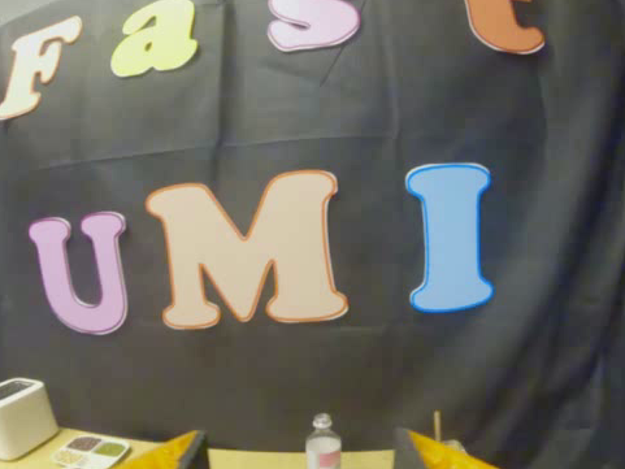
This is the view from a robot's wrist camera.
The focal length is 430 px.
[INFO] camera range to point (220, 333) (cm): 77.1
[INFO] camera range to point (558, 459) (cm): 69.1
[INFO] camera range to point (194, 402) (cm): 78.4
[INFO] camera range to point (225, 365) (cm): 77.4
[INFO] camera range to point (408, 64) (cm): 69.9
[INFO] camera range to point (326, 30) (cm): 72.4
